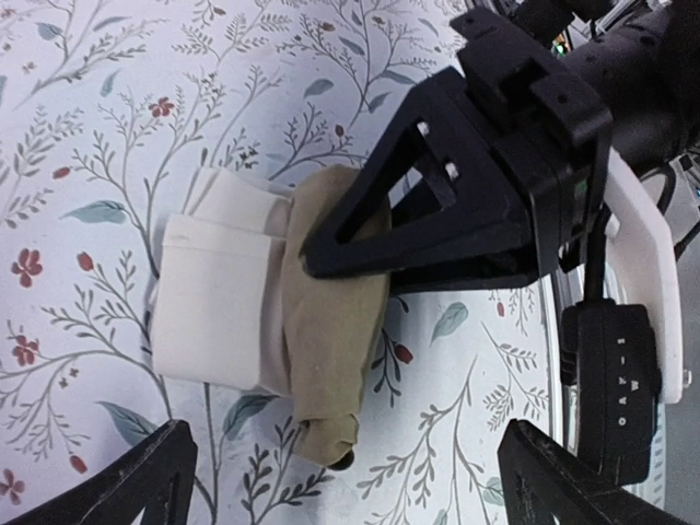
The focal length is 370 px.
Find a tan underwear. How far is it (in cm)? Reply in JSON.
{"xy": [334, 340], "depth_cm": 12.3}
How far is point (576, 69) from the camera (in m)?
0.097
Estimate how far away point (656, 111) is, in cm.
8.7
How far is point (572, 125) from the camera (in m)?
0.071
